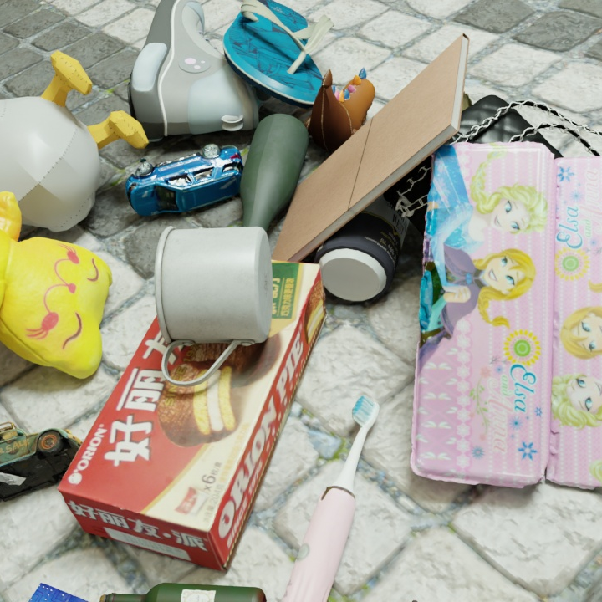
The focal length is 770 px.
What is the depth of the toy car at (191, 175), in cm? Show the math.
Opposite edges: (126, 194), (243, 168)
True size ≈ 11.8 cm
Apparent size = √((243 − 126)² + (194 − 168)²) = 120 px
Depth = focal length × true size / apparent size = 770 × 11.8 / 120 = 75.7 cm
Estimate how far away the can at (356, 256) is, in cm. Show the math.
Opposite edges: (326, 290), (409, 221)
True size ≈ 9.1 cm
Apparent size = √((409 − 326)² + (290 − 221)²) = 108 px
Depth = focal length × true size / apparent size = 770 × 9.1 / 108 = 64.9 cm
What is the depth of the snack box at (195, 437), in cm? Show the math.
Opposite edges: (276, 260), (158, 553)
True size ≈ 23.2 cm
Apparent size = √((276 − 158)² + (553 − 260)²) = 316 px
Depth = focal length × true size / apparent size = 770 × 23.2 / 316 = 56.5 cm
